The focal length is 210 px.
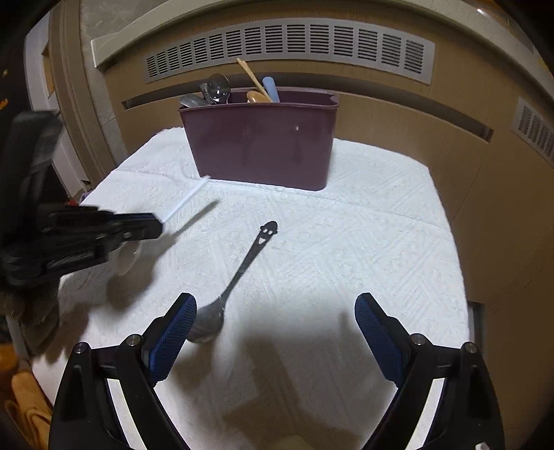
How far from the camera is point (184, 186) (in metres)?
0.272

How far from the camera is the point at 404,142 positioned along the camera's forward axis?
11.83 inches

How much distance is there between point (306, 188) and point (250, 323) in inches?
6.62

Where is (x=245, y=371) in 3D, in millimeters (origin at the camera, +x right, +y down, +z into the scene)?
(-21, 96, 126)

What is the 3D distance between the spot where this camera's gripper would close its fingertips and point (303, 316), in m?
0.041

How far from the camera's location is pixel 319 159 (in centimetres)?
21.8

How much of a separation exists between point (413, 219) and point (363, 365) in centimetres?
17.4

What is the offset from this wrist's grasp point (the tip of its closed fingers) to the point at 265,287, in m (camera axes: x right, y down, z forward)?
(-0.009, 0.006, 0.042)

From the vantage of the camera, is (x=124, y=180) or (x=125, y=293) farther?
(x=124, y=180)

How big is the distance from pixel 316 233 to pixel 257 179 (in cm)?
10.7

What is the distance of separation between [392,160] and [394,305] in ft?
0.821

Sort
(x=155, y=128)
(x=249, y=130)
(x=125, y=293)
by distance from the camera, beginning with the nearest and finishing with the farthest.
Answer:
(x=125, y=293)
(x=249, y=130)
(x=155, y=128)

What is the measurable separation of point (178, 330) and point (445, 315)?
20.7cm

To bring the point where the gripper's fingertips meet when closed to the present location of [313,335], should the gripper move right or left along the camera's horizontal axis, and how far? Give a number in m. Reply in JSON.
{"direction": "right", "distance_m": 0.027}

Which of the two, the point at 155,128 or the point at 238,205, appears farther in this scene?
the point at 155,128

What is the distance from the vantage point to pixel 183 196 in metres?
0.258

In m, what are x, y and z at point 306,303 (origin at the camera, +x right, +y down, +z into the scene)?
(0.024, 0.053, 0.160)

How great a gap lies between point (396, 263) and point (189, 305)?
0.176 metres

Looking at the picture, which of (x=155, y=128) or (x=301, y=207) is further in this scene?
(x=155, y=128)

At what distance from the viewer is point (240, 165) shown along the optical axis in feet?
0.823

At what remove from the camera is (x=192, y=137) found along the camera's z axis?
0.771 feet

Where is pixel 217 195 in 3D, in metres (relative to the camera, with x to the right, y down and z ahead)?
(-0.072, -0.049, 0.254)

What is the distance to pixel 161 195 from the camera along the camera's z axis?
263mm

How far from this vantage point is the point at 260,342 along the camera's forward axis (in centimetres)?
14.1

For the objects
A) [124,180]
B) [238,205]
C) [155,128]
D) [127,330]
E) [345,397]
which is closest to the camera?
[345,397]

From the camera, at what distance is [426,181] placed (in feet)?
0.868

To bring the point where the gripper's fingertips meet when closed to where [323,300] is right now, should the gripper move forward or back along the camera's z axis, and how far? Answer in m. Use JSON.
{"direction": "forward", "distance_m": 0.031}
